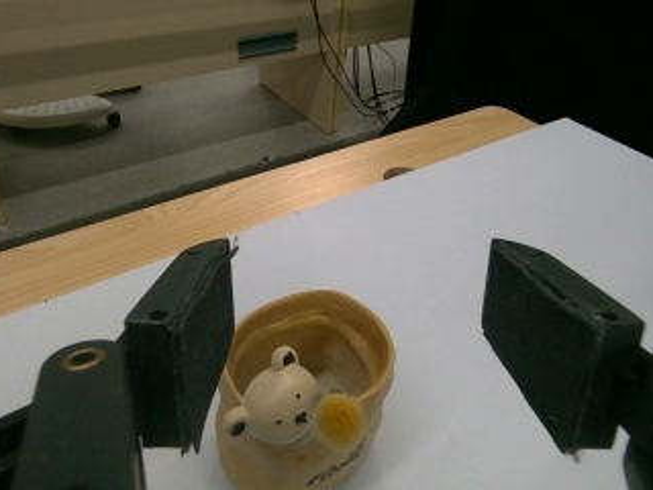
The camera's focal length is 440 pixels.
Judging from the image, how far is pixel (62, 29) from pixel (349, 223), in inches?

I get 43.7 in.

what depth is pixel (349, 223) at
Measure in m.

Approximately 0.382 m.

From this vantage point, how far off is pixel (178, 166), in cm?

Somewhere near 154.0 cm.

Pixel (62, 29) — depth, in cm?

Its depth is about 108.3 cm.

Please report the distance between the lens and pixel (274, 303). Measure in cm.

About 21.0 cm from the camera.

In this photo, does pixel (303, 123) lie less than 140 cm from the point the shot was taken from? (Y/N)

N

